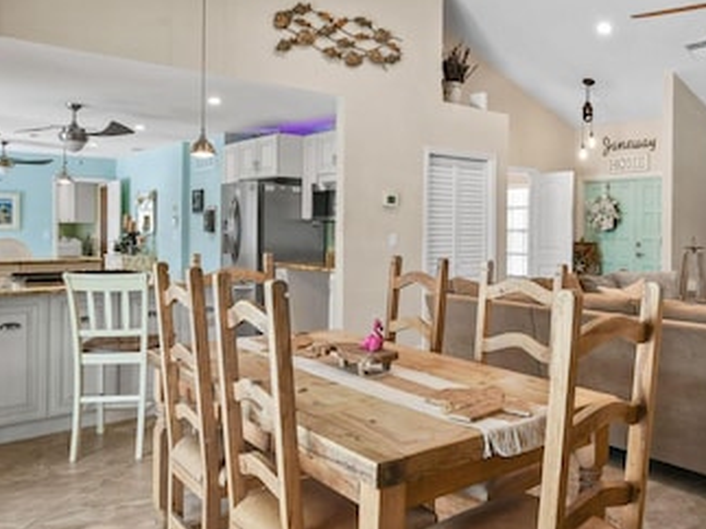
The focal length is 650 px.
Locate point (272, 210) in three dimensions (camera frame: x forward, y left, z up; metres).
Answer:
(6.44, 0.74, 0.53)

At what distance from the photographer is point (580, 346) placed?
1.31 metres

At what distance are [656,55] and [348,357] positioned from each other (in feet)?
17.6

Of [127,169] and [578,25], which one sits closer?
[578,25]

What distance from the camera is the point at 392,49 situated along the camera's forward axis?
222 inches

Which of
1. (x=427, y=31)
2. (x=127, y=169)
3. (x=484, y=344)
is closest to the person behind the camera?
(x=484, y=344)

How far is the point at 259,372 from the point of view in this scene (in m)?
2.28

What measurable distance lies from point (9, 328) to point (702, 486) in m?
3.94

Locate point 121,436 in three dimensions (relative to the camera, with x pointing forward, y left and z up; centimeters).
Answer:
(423, 136, -103)

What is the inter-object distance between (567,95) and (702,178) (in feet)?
6.15

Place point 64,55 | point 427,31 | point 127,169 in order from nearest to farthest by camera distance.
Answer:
1. point 64,55
2. point 427,31
3. point 127,169

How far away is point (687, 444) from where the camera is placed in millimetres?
2955

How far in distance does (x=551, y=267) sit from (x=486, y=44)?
2722mm

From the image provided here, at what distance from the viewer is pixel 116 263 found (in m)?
10.1

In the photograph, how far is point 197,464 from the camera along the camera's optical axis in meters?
2.36

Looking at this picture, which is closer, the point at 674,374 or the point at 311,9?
the point at 674,374

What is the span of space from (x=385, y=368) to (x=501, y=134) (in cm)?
463

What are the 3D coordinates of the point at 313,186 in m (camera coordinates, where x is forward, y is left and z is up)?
(6.25, 0.33, 0.74)

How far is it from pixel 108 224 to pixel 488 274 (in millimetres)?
9660

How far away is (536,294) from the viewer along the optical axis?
185 centimetres

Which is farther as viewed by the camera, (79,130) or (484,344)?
(79,130)

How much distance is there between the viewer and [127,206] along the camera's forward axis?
10.8 meters

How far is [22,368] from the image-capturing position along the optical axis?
13.7ft
